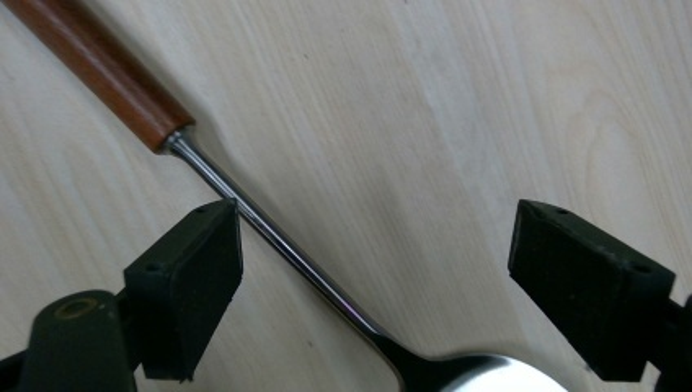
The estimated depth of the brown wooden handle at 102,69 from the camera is 115 mm.
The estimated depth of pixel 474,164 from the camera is 145 mm.
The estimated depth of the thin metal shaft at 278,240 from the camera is 135 mm.
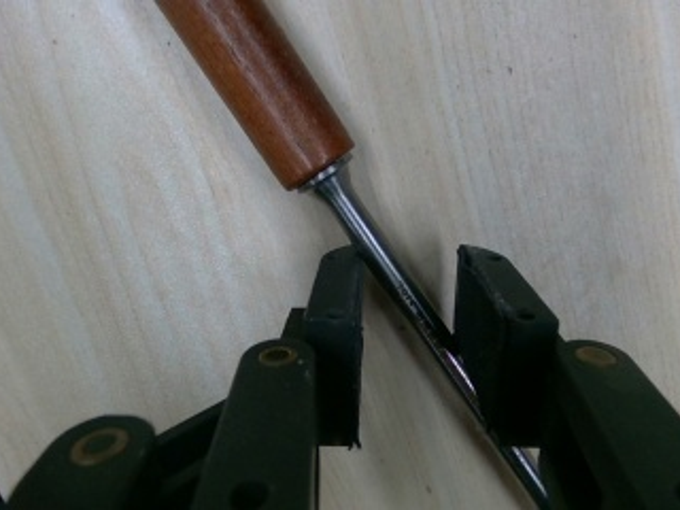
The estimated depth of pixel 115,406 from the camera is 124 mm.
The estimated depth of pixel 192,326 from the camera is 119 mm.
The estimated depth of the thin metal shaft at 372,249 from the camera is 91 mm.
